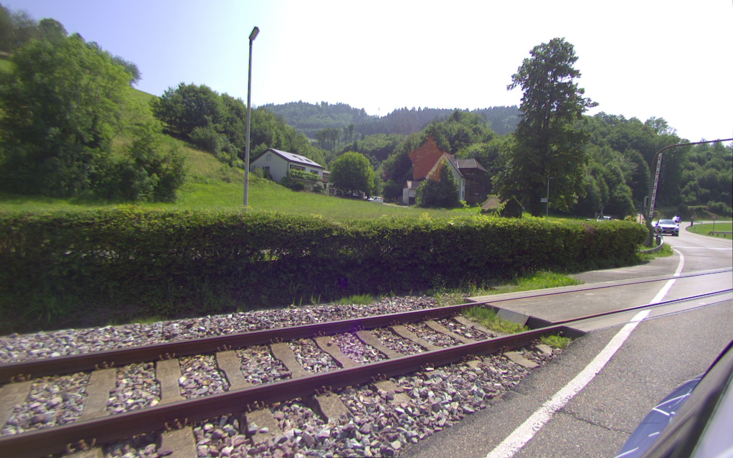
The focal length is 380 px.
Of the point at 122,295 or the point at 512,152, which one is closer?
the point at 122,295

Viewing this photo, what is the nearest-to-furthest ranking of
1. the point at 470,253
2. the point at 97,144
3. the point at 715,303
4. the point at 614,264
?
the point at 715,303
the point at 470,253
the point at 614,264
the point at 97,144

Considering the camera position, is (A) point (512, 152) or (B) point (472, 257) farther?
(A) point (512, 152)

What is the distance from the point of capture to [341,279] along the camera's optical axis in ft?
26.3

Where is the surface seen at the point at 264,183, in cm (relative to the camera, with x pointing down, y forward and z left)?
(-789, 7599, 1941)

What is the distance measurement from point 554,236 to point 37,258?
40.4ft

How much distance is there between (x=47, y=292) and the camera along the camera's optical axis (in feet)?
18.6

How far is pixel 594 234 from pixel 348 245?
8967 millimetres

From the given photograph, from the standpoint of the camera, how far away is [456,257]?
9.51 meters

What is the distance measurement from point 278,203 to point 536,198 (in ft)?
137

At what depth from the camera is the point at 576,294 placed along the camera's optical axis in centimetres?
754

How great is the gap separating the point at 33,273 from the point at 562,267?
12638 millimetres

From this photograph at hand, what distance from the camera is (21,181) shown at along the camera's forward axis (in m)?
34.7

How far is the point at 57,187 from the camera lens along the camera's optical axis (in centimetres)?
3695

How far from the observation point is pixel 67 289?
5813 mm

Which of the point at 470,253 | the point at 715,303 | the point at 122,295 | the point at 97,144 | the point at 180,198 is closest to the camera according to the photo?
the point at 122,295

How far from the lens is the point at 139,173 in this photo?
4464 cm

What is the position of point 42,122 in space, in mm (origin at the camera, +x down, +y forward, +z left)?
(-9577, 36986, 31138)

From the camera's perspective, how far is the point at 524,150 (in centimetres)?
5492

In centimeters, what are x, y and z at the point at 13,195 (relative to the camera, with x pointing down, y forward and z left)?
(-257, 3467, 3187)

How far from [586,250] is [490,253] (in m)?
5.28

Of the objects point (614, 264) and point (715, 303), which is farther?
point (614, 264)

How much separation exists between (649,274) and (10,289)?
1435 cm
